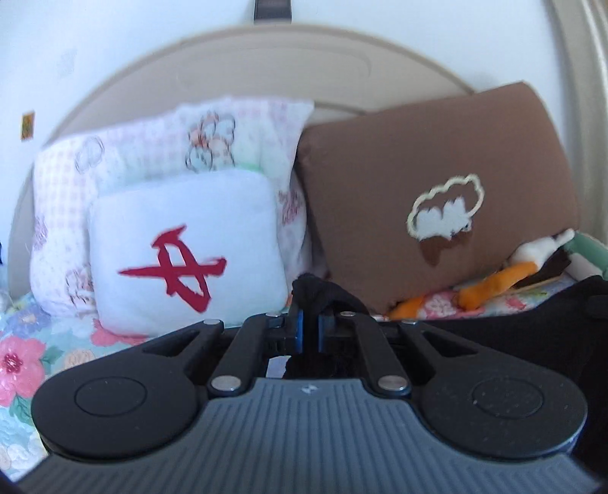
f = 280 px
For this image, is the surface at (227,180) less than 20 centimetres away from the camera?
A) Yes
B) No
B
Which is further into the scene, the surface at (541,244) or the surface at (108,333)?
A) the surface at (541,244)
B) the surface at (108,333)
A
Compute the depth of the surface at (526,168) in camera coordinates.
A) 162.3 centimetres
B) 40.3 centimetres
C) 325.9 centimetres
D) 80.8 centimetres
B
